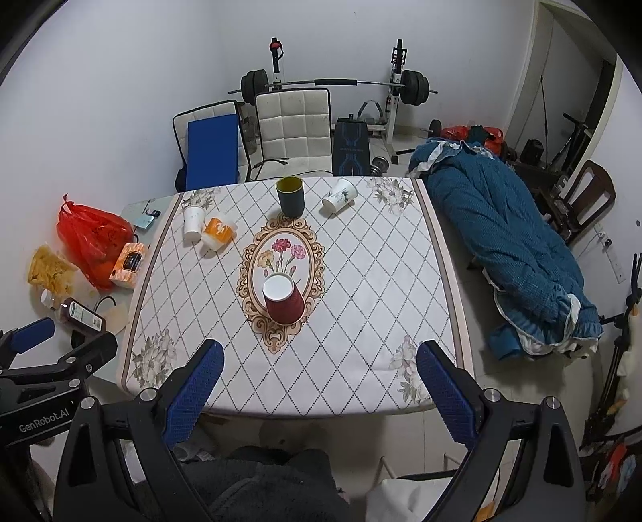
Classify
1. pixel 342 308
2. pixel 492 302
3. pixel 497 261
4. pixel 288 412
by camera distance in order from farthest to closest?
pixel 492 302 → pixel 497 261 → pixel 342 308 → pixel 288 412

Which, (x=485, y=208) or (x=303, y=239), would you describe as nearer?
(x=303, y=239)

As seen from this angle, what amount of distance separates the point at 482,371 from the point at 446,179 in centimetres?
118.9

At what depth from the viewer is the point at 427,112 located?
193.6cm

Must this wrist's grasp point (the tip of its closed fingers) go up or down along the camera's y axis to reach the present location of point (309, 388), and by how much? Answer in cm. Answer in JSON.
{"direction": "down", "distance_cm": 20.4}

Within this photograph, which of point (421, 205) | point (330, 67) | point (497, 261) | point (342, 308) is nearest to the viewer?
point (342, 308)

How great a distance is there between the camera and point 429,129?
2.116 m

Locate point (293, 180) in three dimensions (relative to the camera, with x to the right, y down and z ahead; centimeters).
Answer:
(-6.8, -23.9, 61.2)

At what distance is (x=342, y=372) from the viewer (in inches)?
19.16

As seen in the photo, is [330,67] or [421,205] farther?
[330,67]

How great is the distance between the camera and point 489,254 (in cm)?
102.9

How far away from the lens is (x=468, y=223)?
118.0 cm

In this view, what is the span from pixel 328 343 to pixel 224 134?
1122 mm

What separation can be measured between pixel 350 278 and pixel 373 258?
8.4cm

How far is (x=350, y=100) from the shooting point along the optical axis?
1870 millimetres

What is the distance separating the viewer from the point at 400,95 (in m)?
1.582

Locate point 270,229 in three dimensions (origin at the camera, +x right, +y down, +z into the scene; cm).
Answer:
(-13.6, -11.9, 67.9)

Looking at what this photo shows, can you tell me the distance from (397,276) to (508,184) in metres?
1.375

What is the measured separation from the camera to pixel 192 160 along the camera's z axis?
107.8cm

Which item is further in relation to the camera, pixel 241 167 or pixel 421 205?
pixel 241 167

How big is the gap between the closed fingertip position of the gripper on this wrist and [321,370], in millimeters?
399

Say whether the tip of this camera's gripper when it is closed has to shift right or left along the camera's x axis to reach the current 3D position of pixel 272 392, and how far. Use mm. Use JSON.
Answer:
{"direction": "left", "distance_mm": 98}

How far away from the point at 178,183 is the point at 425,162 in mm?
1578

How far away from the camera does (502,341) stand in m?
0.962

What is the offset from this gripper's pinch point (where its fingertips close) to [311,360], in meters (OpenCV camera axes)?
(-0.017, 0.150, 0.372)

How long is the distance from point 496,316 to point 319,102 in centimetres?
156.5

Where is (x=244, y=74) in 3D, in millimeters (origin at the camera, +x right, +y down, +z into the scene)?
(-646, -1705, 1568)
